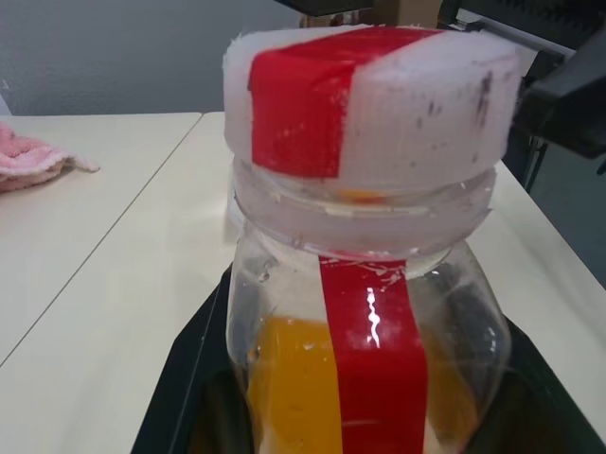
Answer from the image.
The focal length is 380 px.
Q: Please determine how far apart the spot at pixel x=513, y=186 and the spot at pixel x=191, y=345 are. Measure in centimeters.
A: About 42.8 cm apart.
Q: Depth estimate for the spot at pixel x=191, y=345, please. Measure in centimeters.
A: About 6.5 cm from the camera.
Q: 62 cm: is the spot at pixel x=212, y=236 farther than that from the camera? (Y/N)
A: N
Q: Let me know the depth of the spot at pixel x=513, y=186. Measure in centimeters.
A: Maybe 40.9 cm.
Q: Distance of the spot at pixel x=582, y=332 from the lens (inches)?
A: Estimated at 9.9 in.
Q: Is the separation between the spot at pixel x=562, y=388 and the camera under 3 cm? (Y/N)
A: N
